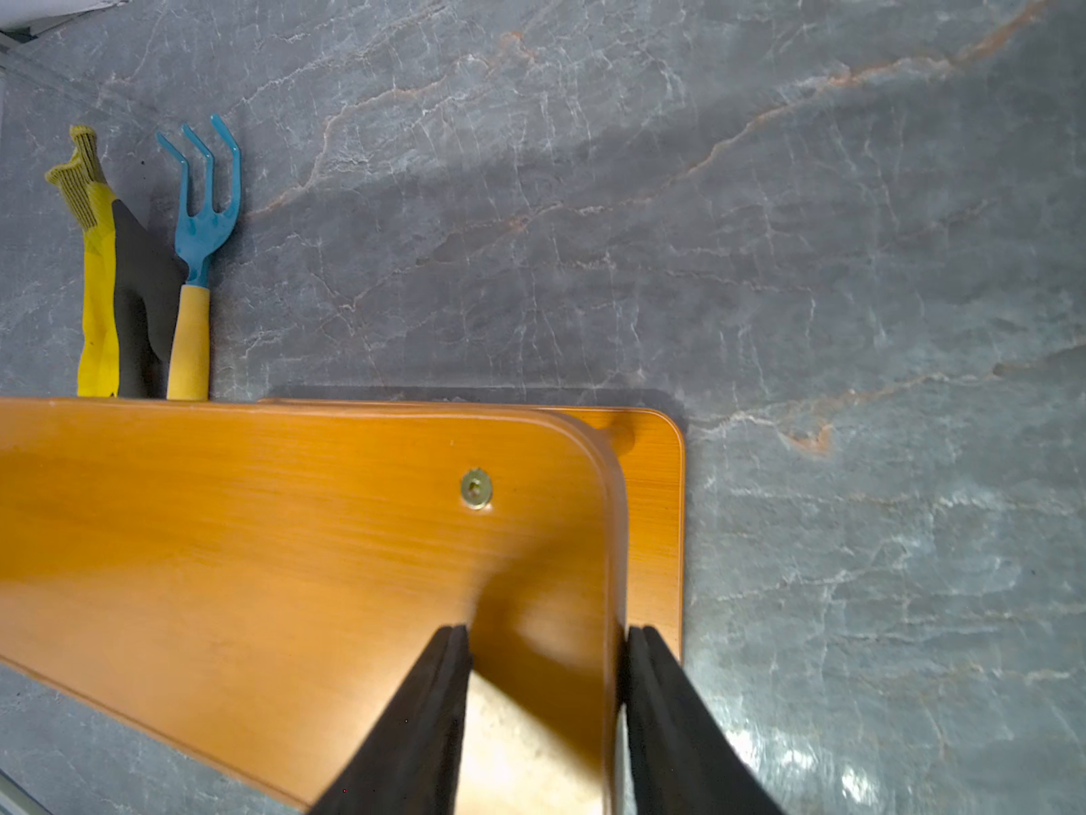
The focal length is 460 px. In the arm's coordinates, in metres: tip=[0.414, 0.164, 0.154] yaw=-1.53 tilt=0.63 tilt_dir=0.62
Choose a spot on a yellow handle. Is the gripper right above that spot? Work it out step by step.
Yellow handle: pixel (191, 354)
Going straight down, the gripper lands at: (543, 656)
Error right in the image ~ -0.330 m
Error up in the image ~ 0.092 m
Image right, in the arm's axes = (cos(yaw), sin(yaw)) = (cos(-1.53), sin(-1.53)) = (0.041, -0.999)
Image up, in the arm's axes = (-sin(yaw), cos(yaw)) = (0.999, 0.041)
Move = error right * image right + error up * image up = -0.330 * (0.041, -0.999) + 0.092 * (0.999, 0.041) = (0.078, 0.333) m
Target = tip + move = (0.414, 0.164) + (0.078, 0.333) = (0.492, 0.497) m
Distance to move = sqrt(0.078**2 + 0.333**2) = 0.342 m
Lined up (within 0.02 m)? 0.342 >= 0.02, so no
